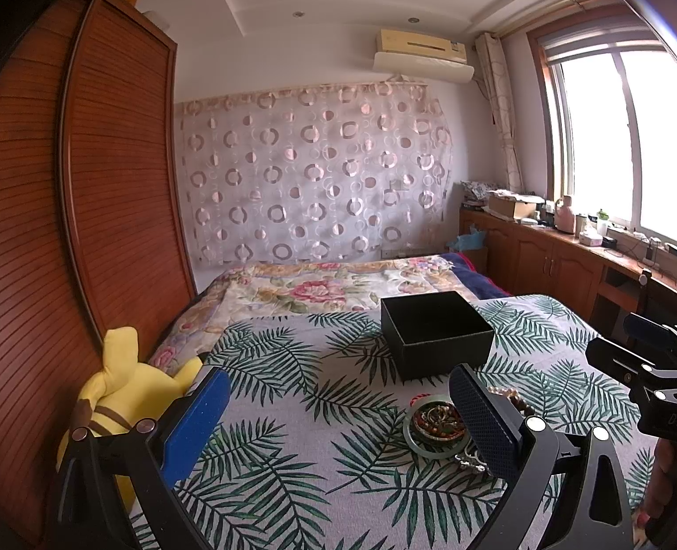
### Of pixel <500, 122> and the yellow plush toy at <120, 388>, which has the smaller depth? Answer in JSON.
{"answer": "yellow plush toy at <120, 388>"}

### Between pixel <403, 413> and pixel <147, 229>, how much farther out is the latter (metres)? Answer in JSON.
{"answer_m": 0.6}

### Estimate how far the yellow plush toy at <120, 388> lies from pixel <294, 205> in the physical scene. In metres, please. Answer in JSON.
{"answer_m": 1.9}

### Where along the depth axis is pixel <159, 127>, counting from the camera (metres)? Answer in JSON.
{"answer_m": 0.9}

